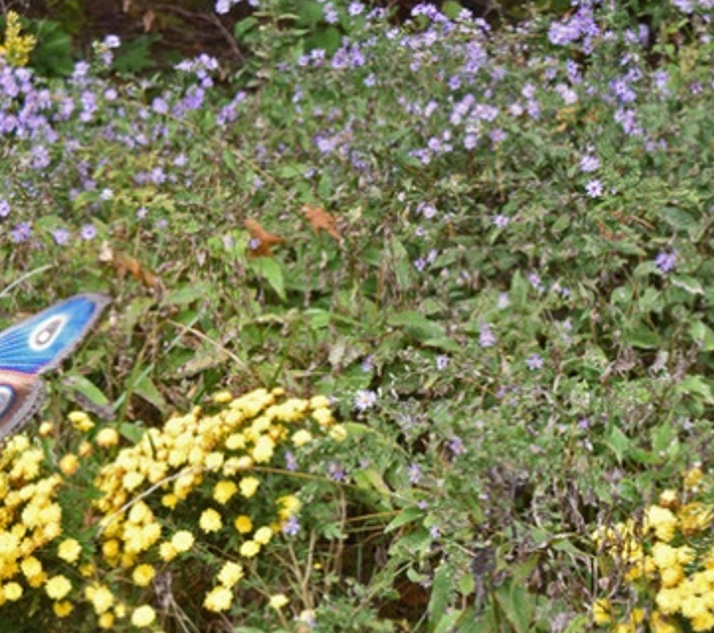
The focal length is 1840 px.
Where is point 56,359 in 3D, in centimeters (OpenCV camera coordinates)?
(-61, 9, 376)

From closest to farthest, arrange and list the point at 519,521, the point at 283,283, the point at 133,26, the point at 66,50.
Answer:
the point at 519,521 < the point at 283,283 < the point at 66,50 < the point at 133,26

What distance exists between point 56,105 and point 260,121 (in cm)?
65

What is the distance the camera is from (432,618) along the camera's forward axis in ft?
11.8

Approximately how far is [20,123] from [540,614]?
2688mm

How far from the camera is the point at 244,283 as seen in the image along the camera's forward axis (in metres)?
4.61

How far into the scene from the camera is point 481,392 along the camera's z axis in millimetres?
4179

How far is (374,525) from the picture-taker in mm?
4074

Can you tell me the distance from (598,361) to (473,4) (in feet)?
16.1

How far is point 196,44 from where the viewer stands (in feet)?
29.7

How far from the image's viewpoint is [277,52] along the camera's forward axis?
18.9 feet

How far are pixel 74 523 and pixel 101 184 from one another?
1.70 metres

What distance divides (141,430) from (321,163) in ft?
3.66

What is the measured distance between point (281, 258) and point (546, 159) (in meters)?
0.75

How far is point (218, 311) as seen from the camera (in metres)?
4.59

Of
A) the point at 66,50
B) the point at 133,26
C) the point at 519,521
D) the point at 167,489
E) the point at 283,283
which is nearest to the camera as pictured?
the point at 519,521

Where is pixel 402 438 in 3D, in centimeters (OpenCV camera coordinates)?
(10, 28, 421)

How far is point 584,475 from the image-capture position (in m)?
3.25

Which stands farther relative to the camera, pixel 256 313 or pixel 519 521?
pixel 256 313

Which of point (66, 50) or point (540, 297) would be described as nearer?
point (540, 297)

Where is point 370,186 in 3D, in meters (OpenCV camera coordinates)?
(0.04, -0.33, 4.75)

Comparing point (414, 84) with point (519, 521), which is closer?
point (519, 521)

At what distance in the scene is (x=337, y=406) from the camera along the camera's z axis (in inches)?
163
